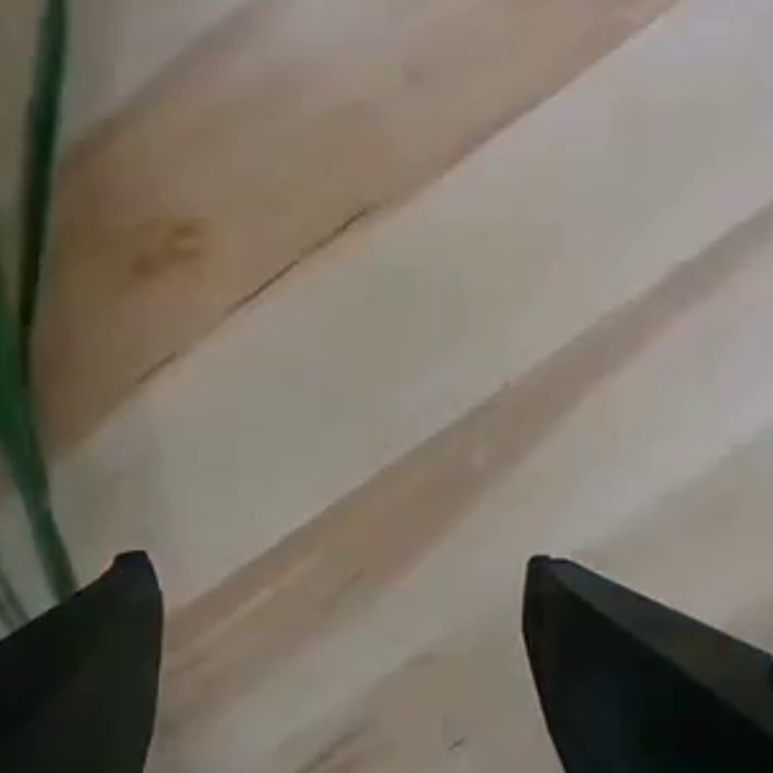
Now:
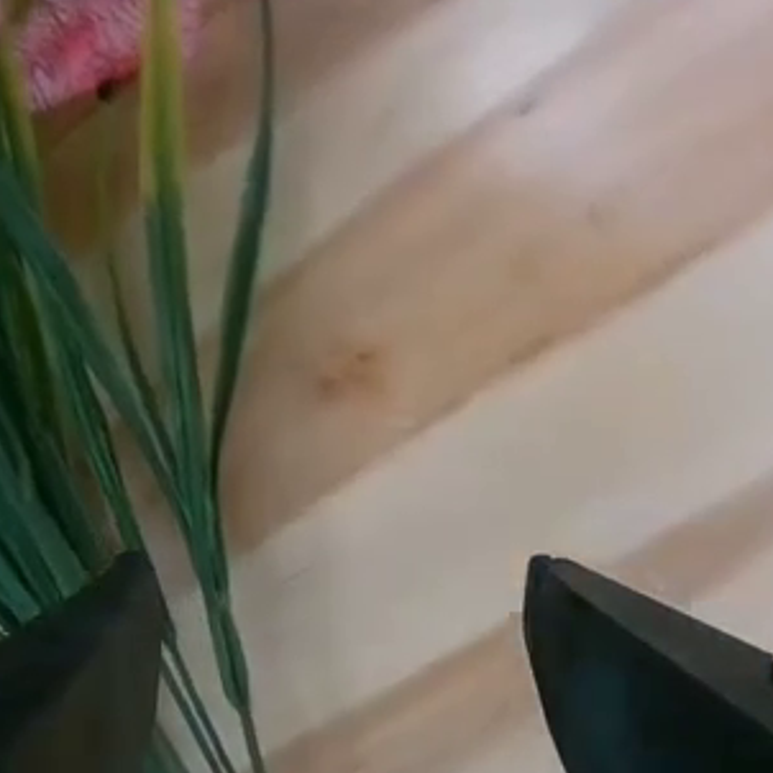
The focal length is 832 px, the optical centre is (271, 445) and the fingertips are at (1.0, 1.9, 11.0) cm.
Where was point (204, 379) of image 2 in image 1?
[6, 259]
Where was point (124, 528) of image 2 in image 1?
out of view
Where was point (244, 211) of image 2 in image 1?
[37, 67]
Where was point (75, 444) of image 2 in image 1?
out of view
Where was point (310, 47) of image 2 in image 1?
out of view
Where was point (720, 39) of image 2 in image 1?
out of view
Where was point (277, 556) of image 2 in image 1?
[101, 452]
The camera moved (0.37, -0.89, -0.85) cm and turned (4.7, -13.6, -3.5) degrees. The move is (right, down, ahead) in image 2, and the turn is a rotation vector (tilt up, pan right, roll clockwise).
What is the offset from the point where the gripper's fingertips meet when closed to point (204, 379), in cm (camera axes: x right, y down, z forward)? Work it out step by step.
Match in image 1: (6, 259)
Lens distortion: small
Without the rotation = (6, 259) rotated by (-4.7, 13.6, 3.5) degrees = (223, 327)
Parallax in y = 327 − 379 = -52 px
Pixels from centre = 327 − 445 = -118 px
Depth = (focal length × move down − pixels from centre × move ahead) / parallax = (832 × (-0.89) − (-118) × (-0.85)) / (-52) = (-740.48 − 100.3) / (-52) = -840.78 / (-52) = 16.2 cm
Right of the camera = (x − centre x) × depth / focal length = (204 − 271) × 16.2 / 832 = -1.3 cm
Down from the camera = (y − centre y) × depth / focal length = (379 − 445) × 16.2 / 832 = -1.3 cm
Offset = (right, down, depth) − fingertips = (-1.3, -1.3, 16.2) − (1.0, 1.9, 11.0) = (-2.3, -3.2, 5.2) cm
Between the fingers? no
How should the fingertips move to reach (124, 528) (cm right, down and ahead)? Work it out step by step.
Match in image 1: out of view, so can't triangulate
Depth ≈ 16.7 cm
Right of the camera = (x − centre x) × depth / focal length = (124 − 271) × 16.7 / 832 = -3.0 cm
Down from the camera = (y − centre y) × depth / focal length = (528 − 445) × 16.7 / 832 = 1.7 cm
Offset = (right, down, depth) − fingertips = (-3.0, 1.7, 16.7) − (1.0, 1.9, 11.0) = (-4.0, -0.2, 5.7) cm
Between the fingers? no
